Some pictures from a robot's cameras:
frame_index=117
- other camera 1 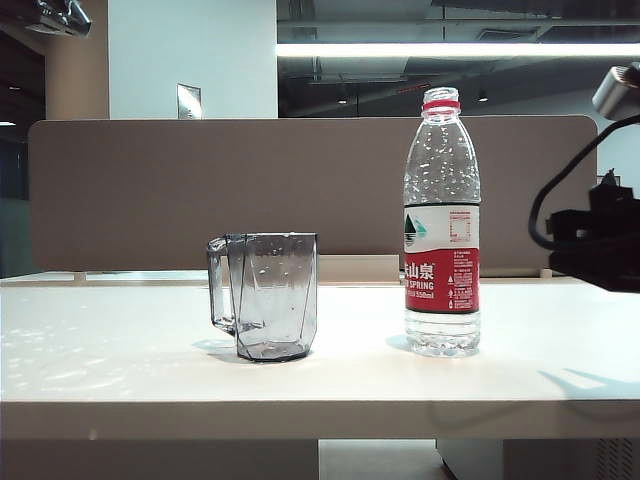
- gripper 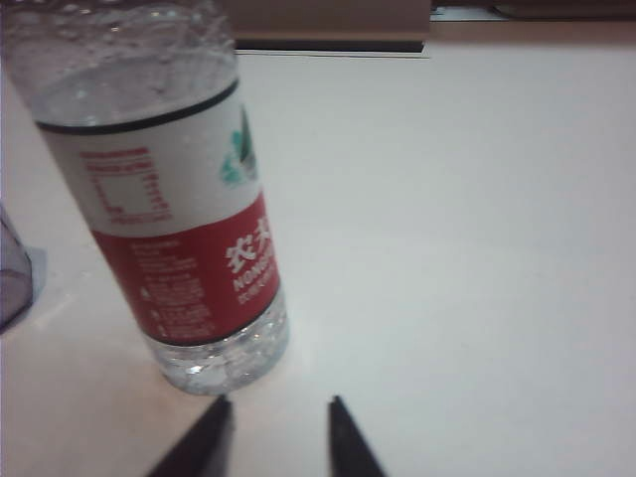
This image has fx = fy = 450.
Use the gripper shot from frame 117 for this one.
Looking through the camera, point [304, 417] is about 188 millimeters away.
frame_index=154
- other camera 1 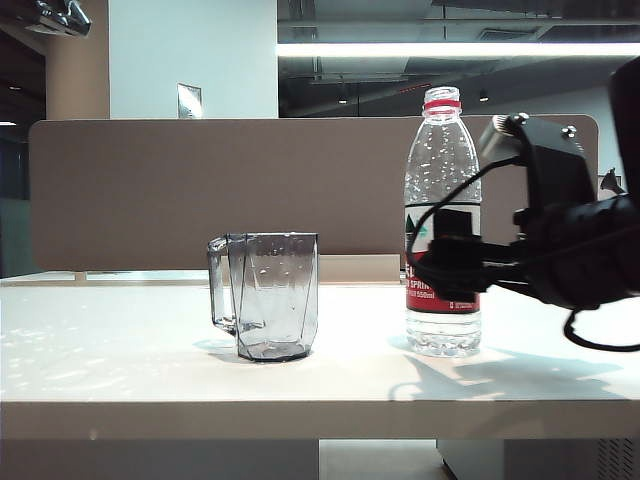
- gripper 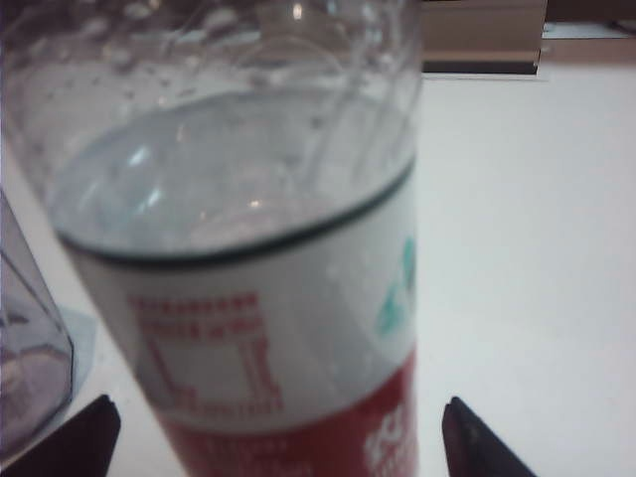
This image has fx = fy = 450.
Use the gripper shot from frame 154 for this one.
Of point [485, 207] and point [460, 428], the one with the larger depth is point [485, 207].
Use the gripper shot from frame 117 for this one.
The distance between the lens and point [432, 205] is 298 millimeters.
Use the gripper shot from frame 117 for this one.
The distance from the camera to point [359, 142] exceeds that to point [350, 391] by 180 millimeters.
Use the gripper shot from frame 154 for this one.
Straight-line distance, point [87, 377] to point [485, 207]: 235 millimeters.
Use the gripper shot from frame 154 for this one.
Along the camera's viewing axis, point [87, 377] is 206 millimeters out.
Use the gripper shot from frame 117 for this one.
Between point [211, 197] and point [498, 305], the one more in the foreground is point [211, 197].
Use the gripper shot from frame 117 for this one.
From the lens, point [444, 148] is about 356 millimeters away.
